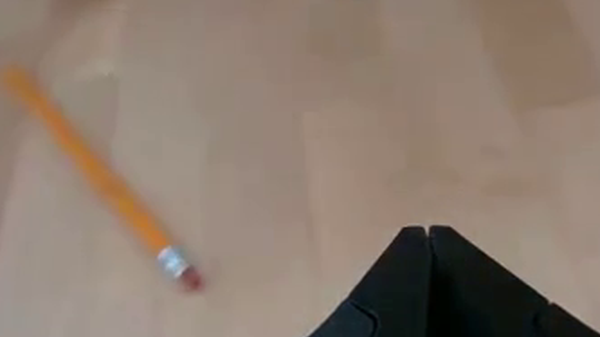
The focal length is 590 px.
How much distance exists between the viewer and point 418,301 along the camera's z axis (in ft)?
0.24

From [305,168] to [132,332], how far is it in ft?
0.32

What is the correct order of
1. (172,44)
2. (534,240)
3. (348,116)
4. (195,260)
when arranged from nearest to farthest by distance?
(534,240)
(195,260)
(348,116)
(172,44)

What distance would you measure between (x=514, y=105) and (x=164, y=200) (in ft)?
0.54

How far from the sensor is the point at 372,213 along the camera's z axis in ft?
0.80

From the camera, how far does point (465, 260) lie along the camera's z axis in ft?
0.28

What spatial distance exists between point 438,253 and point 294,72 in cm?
21.7

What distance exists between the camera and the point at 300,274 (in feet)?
0.78

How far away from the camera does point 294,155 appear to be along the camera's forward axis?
26.8cm

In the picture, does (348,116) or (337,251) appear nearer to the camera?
(337,251)

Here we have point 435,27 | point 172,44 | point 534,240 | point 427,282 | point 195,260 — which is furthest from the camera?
point 172,44

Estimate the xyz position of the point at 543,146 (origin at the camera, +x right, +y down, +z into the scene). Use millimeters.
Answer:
(107, -9, 247)

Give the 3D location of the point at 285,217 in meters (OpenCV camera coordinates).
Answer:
(-0.006, 0.021, 0.252)

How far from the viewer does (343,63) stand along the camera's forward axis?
11.55 inches

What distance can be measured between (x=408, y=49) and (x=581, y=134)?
0.09 meters

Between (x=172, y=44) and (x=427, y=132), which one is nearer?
(x=427, y=132)

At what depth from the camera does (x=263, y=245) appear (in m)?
0.25

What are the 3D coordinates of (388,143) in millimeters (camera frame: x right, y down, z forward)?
(40, -11, 262)

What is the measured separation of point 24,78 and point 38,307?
0.14 m

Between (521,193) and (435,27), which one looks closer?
(521,193)

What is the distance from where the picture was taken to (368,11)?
31.1 cm

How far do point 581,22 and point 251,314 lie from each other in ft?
0.70

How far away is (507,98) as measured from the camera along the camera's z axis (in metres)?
0.26
